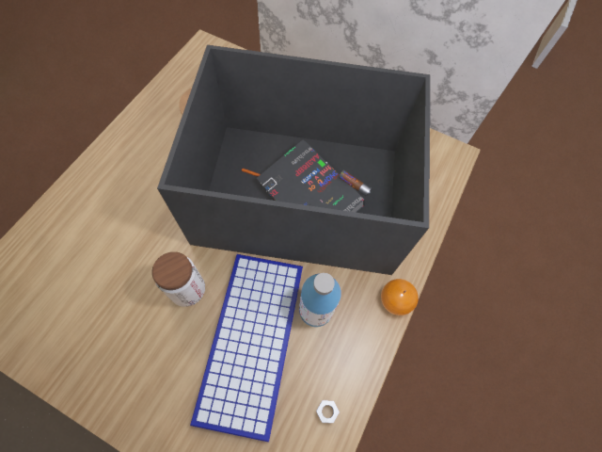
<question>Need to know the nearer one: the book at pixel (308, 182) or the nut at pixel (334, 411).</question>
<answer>nut</answer>
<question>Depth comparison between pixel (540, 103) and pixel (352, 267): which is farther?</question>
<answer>pixel (540, 103)</answer>
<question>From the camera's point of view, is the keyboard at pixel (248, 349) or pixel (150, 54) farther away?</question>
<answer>pixel (150, 54)</answer>
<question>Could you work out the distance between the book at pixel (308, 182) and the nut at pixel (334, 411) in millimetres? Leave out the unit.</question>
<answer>417</answer>
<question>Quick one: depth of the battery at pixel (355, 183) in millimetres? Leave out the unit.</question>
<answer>758</answer>
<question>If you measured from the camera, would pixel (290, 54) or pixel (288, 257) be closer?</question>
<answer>pixel (288, 257)</answer>
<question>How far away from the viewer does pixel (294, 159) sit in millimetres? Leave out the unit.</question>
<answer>809</answer>
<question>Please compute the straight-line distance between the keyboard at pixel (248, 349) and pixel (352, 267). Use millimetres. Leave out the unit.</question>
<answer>244</answer>
